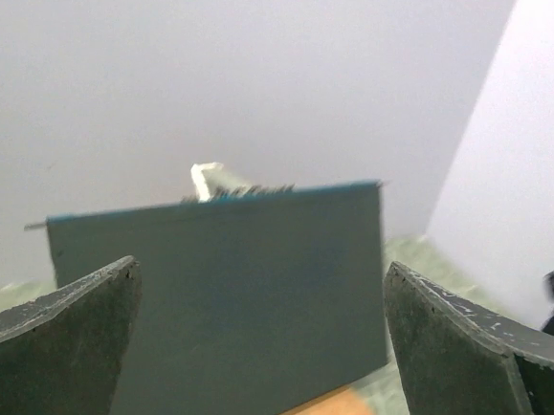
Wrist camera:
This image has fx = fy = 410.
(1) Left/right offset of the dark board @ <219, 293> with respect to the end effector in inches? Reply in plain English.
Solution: From here, 2.6 inches to the left.
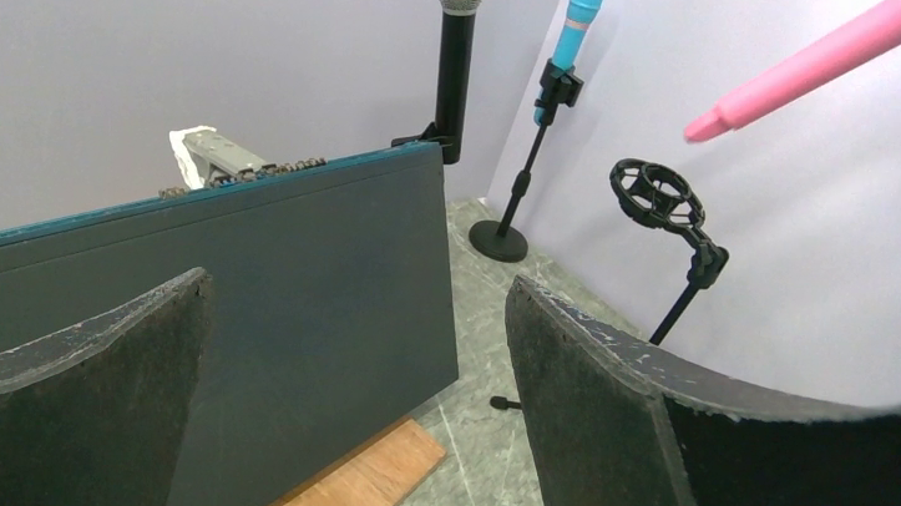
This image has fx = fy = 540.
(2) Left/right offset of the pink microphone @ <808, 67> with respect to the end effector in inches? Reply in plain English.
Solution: From here, 13.0 inches to the right.
